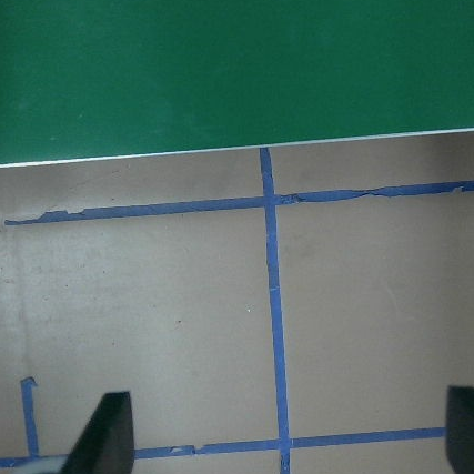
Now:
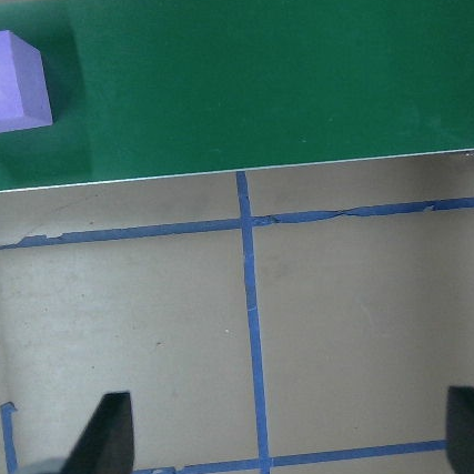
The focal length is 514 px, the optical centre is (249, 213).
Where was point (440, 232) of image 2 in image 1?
[468, 214]
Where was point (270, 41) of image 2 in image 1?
[299, 12]
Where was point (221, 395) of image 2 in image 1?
[241, 375]
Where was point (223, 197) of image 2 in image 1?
[246, 174]
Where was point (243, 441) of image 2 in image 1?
[263, 421]
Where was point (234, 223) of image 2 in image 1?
[258, 201]
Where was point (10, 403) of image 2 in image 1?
[31, 378]
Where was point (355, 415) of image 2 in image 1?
[377, 398]
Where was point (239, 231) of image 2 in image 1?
[262, 209]
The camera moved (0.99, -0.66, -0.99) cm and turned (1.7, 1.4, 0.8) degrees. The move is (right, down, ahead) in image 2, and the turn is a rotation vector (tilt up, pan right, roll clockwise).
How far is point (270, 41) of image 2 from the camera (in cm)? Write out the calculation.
In image 1: (299, 12)
Lens distortion: small
With the camera's turn undone = (299, 12) rotated by (-1.7, -1.4, -0.8) degrees = (283, 29)
Parallax in x = 283 - 270 = 13 px
Pixels from centre = 283 - 249 = 34 px
Depth = (focal length · move right - pixels from centre · move ahead) / parallax = (514 · 0.99 - 34 · (-0.99)) / 13 = (508.86 - (-33.66)) / 13 = 542.52 / 13 = 41.7 cm
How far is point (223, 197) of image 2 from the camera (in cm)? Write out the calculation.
In image 1: (246, 174)
Lens distortion: small
With the camera's turn undone = (246, 174) rotated by (-1.7, -1.4, -0.8) degrees = (233, 189)
Parallax in x = 233 - 223 = 10 px
Pixels from centre = 233 - 249 = -16 px
Depth = (focal length · move right - pixels from centre · move ahead) / parallax = (514 · 0.99 - (-16) · (-0.99)) / 10 = (508.86 - 15.84) / 10 = 493.02 / 10 = 49.3 cm
